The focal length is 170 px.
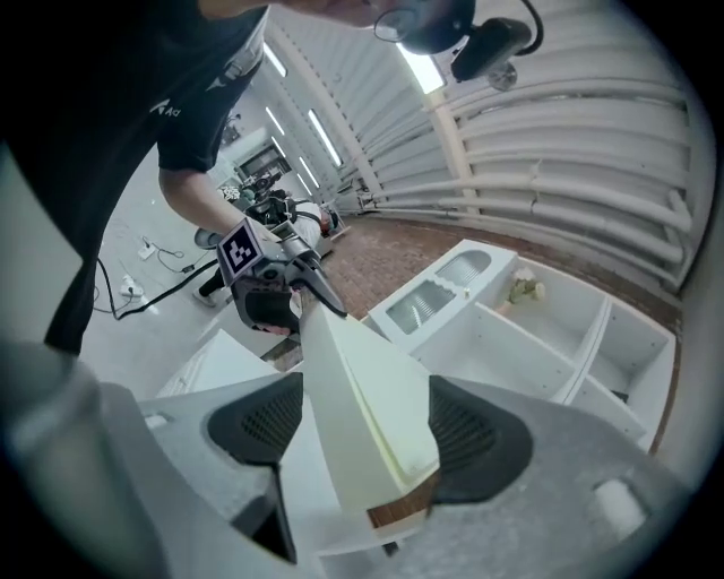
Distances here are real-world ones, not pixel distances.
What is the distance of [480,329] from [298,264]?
2.263ft

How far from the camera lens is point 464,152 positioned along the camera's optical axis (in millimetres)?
1254

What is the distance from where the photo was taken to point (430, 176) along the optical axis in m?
1.897

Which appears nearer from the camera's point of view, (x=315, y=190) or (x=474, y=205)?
(x=474, y=205)

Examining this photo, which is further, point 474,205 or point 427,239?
point 427,239

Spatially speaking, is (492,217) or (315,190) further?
(315,190)

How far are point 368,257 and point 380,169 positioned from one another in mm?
1901

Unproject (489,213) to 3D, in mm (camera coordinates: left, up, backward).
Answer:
(-1121, 677, -1233)

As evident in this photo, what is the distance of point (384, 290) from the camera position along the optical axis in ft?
4.580

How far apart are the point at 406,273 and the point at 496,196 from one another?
0.999 meters

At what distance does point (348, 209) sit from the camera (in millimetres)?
4203

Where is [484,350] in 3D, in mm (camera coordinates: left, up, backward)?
(-518, -254, -612)

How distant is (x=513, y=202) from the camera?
2.984ft

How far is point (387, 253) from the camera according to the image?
1.850 metres

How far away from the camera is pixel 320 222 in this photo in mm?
1457

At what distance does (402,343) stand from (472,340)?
1.166ft

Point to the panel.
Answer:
[363,383]

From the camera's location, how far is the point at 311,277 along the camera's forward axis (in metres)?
0.241
